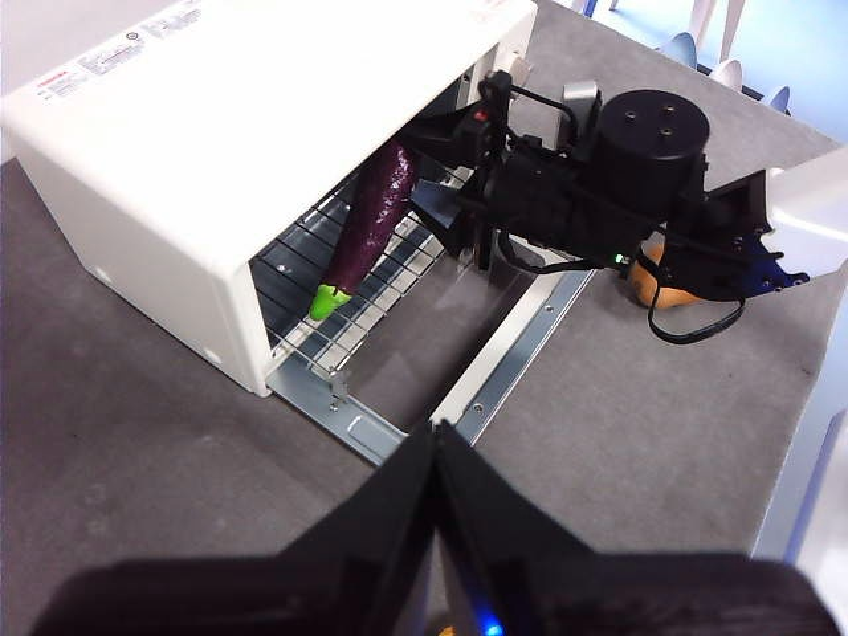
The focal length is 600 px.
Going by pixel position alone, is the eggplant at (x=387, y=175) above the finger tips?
Yes.
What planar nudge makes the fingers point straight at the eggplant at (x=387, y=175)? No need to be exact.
4 cm to the left and 1 cm up to line up with the eggplant.
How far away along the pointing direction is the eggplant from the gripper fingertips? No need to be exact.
37 cm more.
